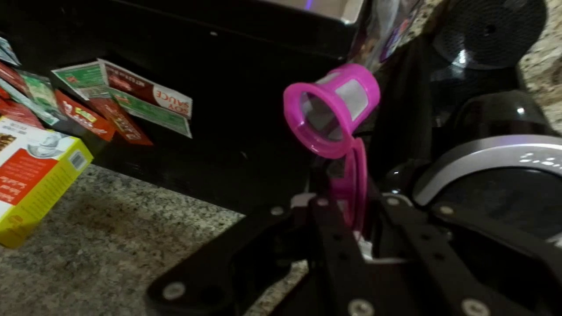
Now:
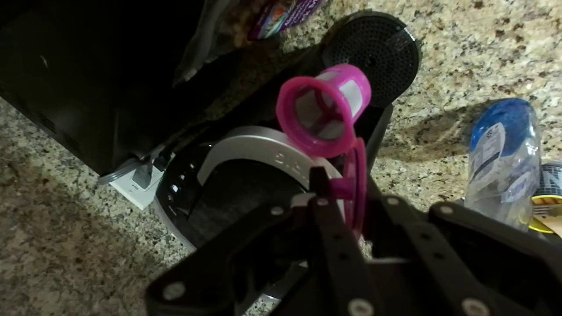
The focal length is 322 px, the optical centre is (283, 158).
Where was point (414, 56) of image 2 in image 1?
[540, 5]
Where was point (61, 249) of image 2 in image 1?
hidden
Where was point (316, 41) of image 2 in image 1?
[416, 33]
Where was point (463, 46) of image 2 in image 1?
out of view
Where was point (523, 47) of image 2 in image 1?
out of view
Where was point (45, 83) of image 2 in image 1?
[237, 170]
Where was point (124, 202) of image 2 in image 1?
hidden
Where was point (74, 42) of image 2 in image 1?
[278, 130]
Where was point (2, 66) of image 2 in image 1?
[192, 169]
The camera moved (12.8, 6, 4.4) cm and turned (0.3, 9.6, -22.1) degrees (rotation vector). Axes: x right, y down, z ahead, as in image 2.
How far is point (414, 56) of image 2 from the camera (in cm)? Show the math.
In image 1: (540, 5)
Lens distortion: small
Without the rotation = (540, 5) rotated by (-0.3, -9.6, 22.1) degrees = (494, 110)
Disparity in x = 494 - 414 = 80 px
Pixels from centre = 494 - 283 = 211 px
Depth = (focal length · move right - pixels from centre · move ahead) / disparity = (322 · 12.8 - 211 · 4.4) / 80 = (4121.6 - 928.4) / 80 = 3193.2 / 80 = 39.9 cm
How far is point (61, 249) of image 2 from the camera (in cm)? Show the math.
In image 1: hidden, so can't triangulate
Depth by eye ≈ 55.5 cm
